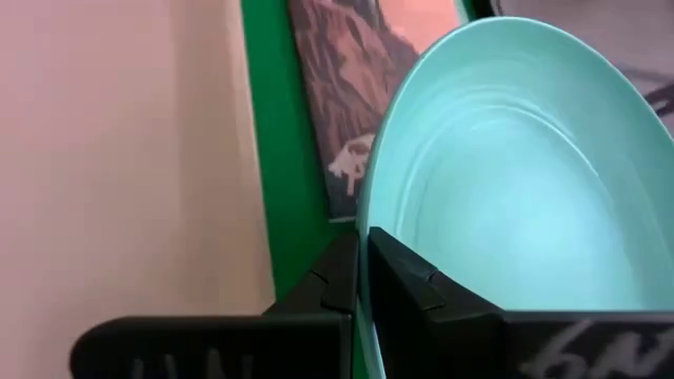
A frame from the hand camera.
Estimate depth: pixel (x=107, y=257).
approx. 5.6 in
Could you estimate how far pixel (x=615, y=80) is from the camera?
approx. 6.7 in
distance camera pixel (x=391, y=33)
approx. 10.1 in
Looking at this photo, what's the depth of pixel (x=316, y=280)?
approx. 2.8 in
